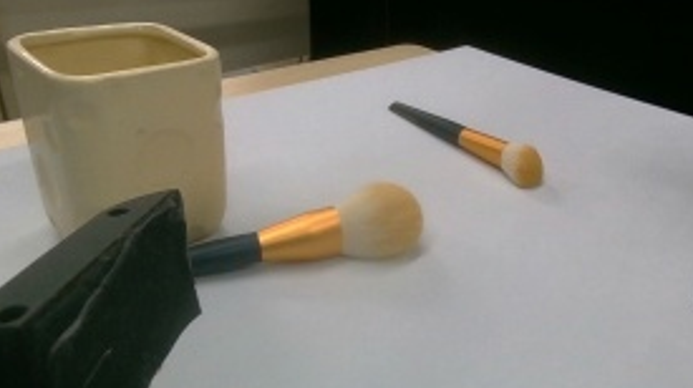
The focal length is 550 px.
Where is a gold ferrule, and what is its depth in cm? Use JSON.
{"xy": [298, 240], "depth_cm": 30.1}
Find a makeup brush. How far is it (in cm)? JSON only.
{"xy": [369, 228], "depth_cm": 30.6}
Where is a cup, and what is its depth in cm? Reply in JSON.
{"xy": [117, 81], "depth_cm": 24.0}
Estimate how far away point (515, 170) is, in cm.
41.2
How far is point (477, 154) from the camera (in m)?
0.451
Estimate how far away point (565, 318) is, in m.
0.292
